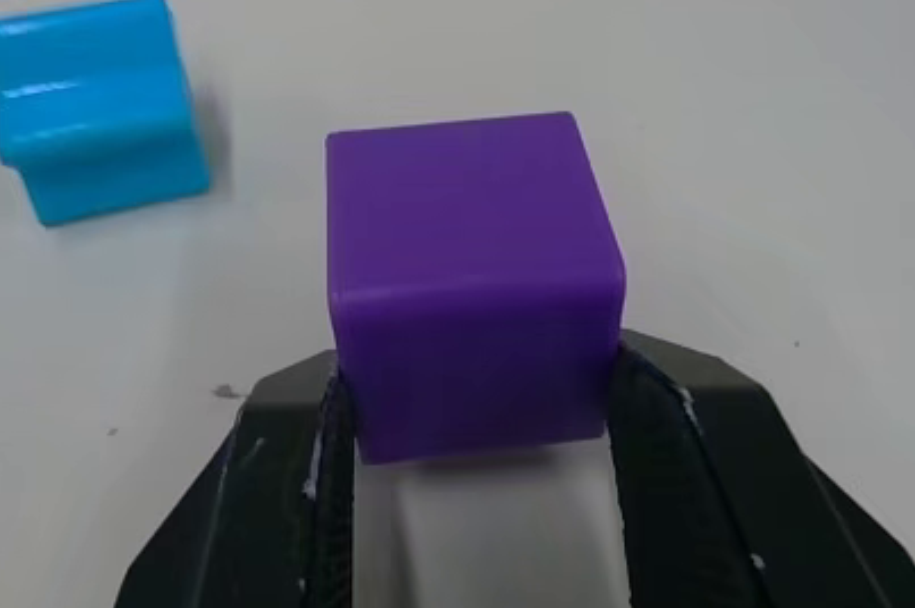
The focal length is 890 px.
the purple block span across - 3 centimeters.
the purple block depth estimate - 9 centimeters.
